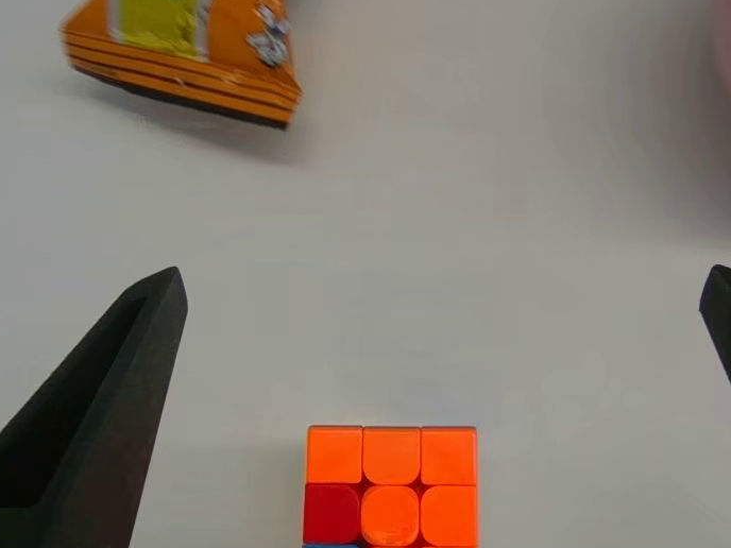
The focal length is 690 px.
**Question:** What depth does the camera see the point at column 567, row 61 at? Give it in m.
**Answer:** 0.313 m

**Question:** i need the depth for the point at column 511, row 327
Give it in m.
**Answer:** 0.278 m

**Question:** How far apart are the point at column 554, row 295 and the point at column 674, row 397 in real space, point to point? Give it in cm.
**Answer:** 6.2 cm

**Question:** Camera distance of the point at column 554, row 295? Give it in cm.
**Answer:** 28.0 cm

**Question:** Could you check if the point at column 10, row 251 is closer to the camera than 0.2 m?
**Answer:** no

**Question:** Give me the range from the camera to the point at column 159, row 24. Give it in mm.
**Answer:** 289 mm

